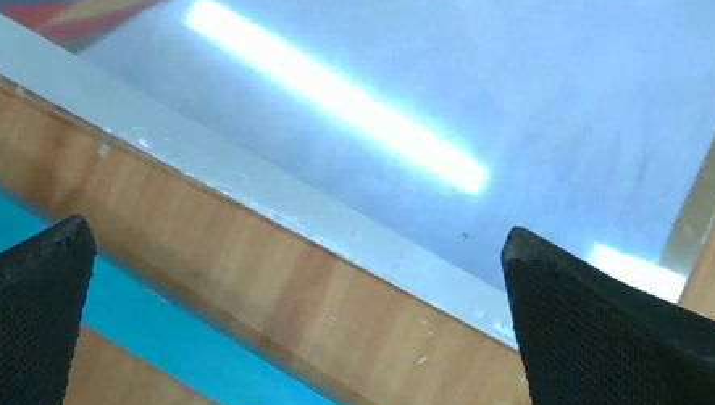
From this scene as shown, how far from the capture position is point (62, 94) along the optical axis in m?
0.211

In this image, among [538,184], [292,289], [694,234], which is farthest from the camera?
[694,234]

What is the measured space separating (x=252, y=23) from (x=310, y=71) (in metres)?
0.026

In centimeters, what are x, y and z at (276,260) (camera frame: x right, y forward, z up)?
(-2.9, 24.8, -2.0)

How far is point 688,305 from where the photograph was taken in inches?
12.36

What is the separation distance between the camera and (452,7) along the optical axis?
256 millimetres

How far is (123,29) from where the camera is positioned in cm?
21.6

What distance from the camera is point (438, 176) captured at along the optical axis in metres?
0.262

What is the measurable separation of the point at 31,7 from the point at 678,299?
278 millimetres

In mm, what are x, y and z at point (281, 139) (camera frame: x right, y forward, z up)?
(-27, 239, 22)

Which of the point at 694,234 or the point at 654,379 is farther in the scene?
the point at 694,234

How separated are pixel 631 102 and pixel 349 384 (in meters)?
0.158

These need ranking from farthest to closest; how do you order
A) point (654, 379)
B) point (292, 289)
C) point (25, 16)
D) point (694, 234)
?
point (694, 234)
point (292, 289)
point (25, 16)
point (654, 379)

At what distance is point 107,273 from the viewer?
214mm

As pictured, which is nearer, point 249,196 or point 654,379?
point 654,379

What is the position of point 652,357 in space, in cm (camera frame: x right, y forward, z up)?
(3.6, 9.1, -1.9)

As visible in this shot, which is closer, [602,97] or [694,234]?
[602,97]

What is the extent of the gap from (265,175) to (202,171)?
2.2 cm

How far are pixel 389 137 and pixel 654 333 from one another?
0.547 ft

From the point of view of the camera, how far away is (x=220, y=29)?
22.7 centimetres

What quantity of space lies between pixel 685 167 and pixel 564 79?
0.227 feet

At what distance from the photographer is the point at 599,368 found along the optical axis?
0.351 feet

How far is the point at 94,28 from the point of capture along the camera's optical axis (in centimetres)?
21.3
